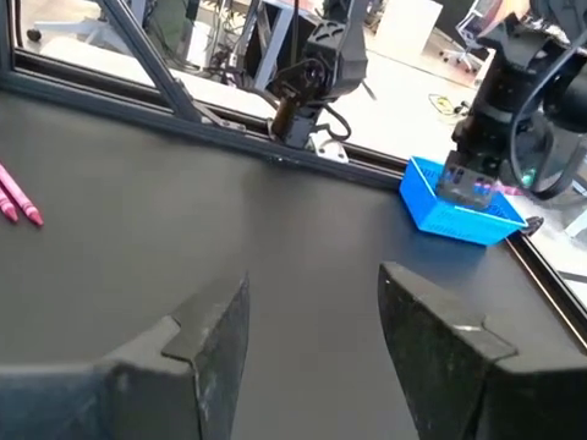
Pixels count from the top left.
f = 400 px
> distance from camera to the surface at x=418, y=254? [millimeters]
496 mm
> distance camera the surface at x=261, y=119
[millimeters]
568 mm
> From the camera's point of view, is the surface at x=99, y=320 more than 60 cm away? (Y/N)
N
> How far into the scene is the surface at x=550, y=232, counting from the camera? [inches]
108.7 in
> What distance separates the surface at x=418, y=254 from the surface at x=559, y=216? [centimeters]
315.5 cm
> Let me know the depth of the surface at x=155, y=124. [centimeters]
48.2 cm
